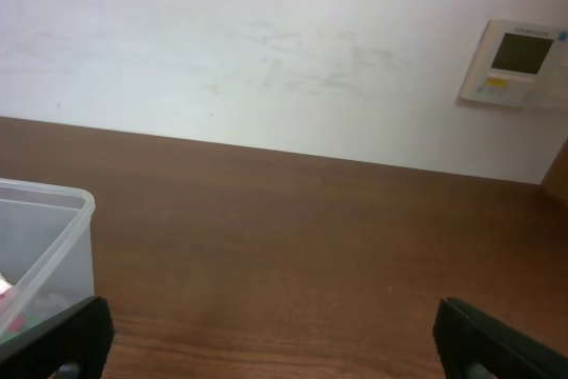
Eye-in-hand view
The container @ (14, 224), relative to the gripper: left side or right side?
left
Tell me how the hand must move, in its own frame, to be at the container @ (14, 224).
left 20.6 centimetres, down 6.7 centimetres and forward 15.9 centimetres
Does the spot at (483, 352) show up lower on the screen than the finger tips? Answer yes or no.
yes
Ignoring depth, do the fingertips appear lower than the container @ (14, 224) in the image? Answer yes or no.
yes
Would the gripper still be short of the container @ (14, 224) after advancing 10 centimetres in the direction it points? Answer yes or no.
yes
